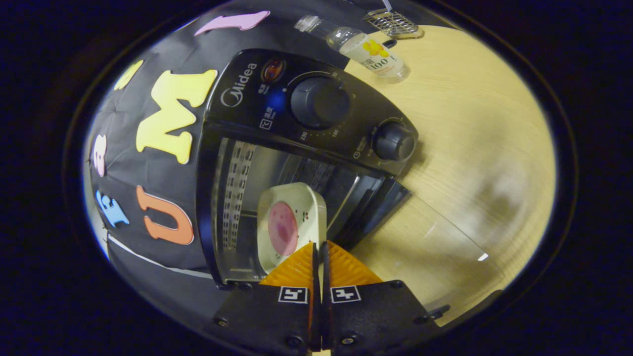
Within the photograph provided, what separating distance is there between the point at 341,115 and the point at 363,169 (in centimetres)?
6.7

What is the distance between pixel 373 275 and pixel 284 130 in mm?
117

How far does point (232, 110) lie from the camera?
0.068m

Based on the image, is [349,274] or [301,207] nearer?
[349,274]

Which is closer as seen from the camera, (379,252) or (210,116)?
(210,116)

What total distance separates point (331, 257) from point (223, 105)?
136 mm

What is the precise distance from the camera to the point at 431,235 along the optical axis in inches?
5.21

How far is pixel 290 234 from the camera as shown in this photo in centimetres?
18.4

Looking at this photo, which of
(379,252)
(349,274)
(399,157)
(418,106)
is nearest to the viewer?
(349,274)

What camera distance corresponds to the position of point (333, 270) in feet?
0.302

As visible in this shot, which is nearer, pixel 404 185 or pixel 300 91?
pixel 300 91

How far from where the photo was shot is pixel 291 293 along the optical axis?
6.0cm

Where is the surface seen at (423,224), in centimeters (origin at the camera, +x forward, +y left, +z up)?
(14.5, -12.1, -5.5)

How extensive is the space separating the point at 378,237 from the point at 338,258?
118 millimetres

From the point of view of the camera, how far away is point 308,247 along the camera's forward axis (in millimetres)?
127

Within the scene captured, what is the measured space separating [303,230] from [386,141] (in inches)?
5.05

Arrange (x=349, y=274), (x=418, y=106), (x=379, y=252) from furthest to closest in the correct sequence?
1. (x=379, y=252)
2. (x=418, y=106)
3. (x=349, y=274)

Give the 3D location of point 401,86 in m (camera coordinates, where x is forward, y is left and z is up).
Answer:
(0.179, -0.132, 0.170)

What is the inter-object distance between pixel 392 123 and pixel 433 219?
123mm

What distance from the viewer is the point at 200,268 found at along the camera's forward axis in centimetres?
63.1

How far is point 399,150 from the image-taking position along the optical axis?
10.6 centimetres

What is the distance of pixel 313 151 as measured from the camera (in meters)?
0.103

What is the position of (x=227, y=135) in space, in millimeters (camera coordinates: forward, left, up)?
(78, 52, 31)
